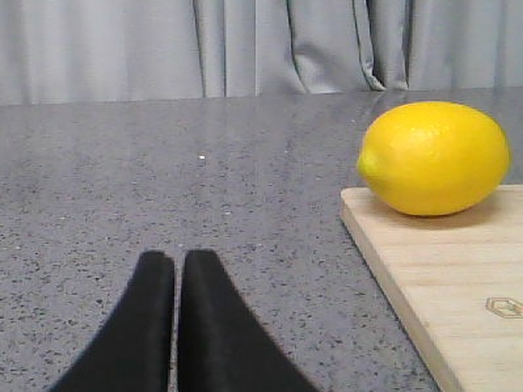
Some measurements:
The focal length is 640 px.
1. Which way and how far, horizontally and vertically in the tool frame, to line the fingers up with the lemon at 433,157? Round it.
Right by 5in, down by 3in.
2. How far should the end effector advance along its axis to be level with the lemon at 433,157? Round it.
About 8in.
